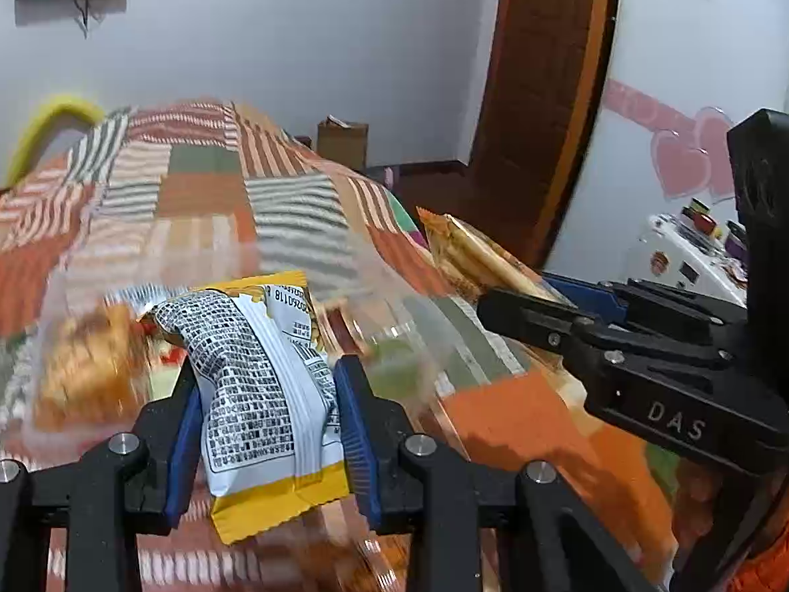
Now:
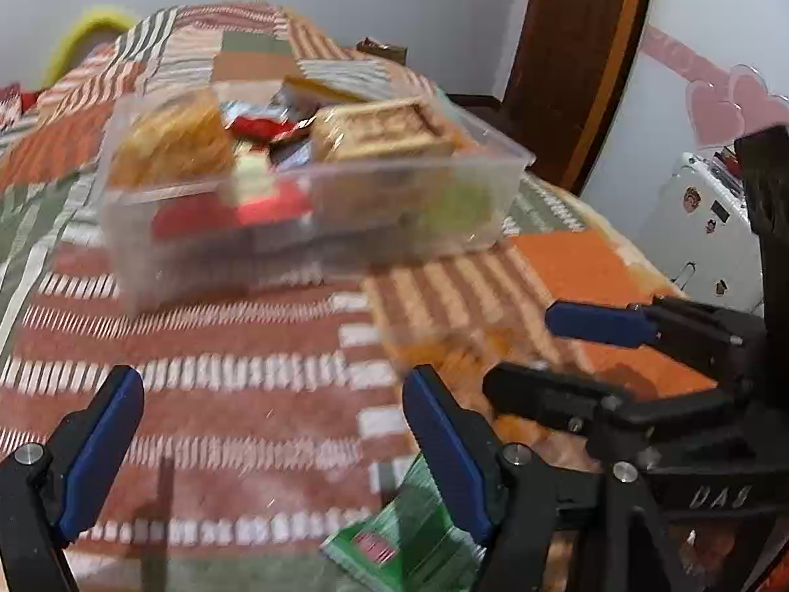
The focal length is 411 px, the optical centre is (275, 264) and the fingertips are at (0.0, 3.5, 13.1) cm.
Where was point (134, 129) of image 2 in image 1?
[53, 368]
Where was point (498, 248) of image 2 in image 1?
[428, 414]
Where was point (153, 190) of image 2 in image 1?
[72, 433]
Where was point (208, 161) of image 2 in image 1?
[114, 414]
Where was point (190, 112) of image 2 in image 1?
[96, 367]
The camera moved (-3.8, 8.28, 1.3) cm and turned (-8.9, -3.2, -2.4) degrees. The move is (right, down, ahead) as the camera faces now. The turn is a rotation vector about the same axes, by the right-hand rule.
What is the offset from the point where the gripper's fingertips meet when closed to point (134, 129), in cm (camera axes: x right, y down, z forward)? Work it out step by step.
In image 1: (53, 368)
Lens distortion: too large to triangulate
Depth ≈ 16.8 cm
Right of the camera ≈ -6.3 cm
Down from the camera ≈ -6.0 cm
Offset = (right, down, depth) - fingertips = (-6.3, -6.0, 16.8) - (0.0, 3.5, 13.1) = (-6.3, -9.5, 3.7) cm
Between the fingers? no
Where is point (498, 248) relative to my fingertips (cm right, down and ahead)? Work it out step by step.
In image 1: (428, 414)
Lens distortion: too large to triangulate
Depth ≈ 26.2 cm
Right of the camera ≈ 15.9 cm
Down from the camera ≈ -1.1 cm
Offset = (right, down, depth) - fingertips = (15.9, -1.1, 26.2) - (0.0, 3.5, 13.1) = (15.9, -4.6, 13.1) cm
Between the fingers? no
